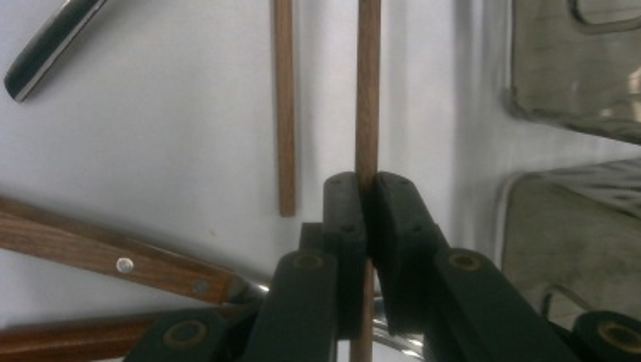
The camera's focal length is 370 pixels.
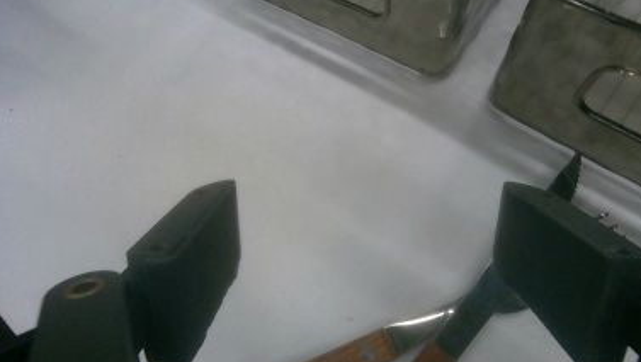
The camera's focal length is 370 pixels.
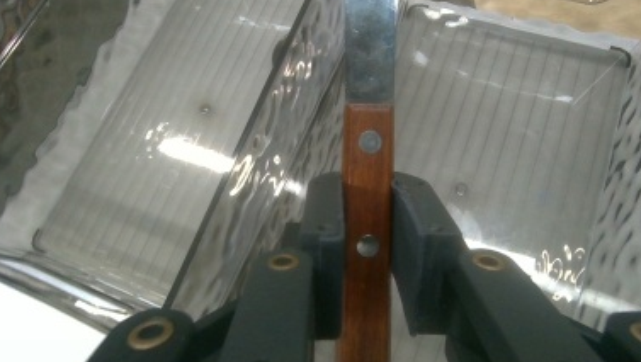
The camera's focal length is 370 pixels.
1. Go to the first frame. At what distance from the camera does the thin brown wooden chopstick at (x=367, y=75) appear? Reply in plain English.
That's 8.7 cm.
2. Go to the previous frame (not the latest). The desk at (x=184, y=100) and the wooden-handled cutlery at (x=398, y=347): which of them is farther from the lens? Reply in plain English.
The desk is deeper.
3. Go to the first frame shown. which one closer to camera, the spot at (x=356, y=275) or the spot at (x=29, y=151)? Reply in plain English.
Closer: the spot at (x=356, y=275)
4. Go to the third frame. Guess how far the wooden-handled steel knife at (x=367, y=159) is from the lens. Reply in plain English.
Close to 8.7 cm.
